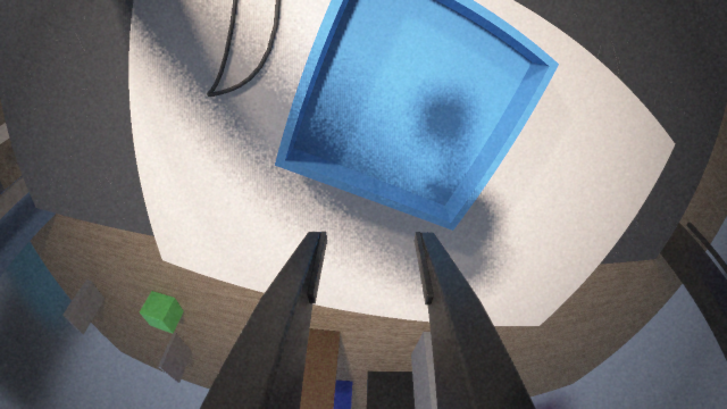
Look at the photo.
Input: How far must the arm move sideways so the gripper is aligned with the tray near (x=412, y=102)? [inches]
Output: 1.3 right
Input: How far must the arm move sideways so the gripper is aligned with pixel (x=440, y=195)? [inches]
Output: 2.7 right
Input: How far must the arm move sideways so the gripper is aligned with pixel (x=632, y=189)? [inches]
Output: 14.3 right
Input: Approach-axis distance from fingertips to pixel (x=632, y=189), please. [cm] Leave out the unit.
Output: 13.3
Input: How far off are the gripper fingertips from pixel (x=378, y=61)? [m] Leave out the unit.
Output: 0.143
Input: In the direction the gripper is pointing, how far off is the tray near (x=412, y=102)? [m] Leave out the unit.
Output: 0.128
